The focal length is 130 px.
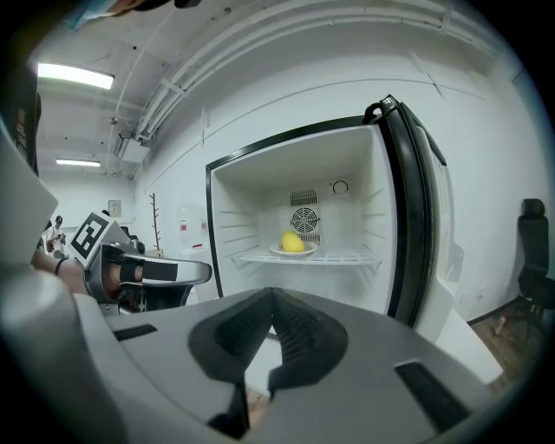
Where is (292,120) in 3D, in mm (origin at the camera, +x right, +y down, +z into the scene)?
(152, -790, 866)

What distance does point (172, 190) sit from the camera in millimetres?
1631

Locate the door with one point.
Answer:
[416, 209]

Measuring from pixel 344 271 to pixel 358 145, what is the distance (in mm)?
353

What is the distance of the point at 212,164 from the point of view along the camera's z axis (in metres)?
0.306

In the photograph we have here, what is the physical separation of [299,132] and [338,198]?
0.241 m

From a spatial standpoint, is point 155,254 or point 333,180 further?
point 155,254

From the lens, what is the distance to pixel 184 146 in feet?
4.902

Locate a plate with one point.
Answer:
[277, 250]

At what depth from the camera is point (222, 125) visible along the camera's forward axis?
117.9 centimetres

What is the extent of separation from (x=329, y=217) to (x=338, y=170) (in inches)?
5.57

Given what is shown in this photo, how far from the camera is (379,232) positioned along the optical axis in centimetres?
20.6

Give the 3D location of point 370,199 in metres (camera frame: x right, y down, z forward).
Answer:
(0.208, -0.050, 0.240)

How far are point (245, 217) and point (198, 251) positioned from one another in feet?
3.279

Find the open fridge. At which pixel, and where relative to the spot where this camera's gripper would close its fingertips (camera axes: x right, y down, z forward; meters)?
[227, 226], offset (-0.118, -0.041, 0.244)

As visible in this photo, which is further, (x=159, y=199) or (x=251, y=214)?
(x=159, y=199)

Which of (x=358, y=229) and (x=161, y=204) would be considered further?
(x=161, y=204)

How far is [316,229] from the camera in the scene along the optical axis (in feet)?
1.322

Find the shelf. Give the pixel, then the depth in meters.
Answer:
(351,257), 0.247 meters

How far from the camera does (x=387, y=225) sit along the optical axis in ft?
0.565

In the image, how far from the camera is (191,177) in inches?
55.21
